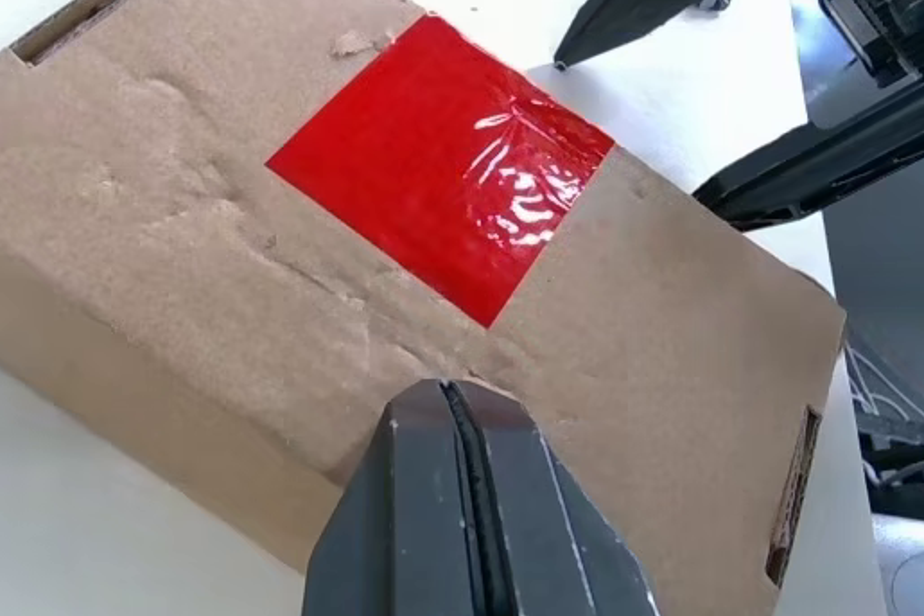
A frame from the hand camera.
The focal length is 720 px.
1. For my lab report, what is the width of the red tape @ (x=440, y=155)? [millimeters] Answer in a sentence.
The true width of the red tape @ (x=440, y=155) is 47 mm.
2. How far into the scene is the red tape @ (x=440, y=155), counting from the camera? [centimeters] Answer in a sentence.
The red tape @ (x=440, y=155) has a depth from the camera of 13.0 cm.
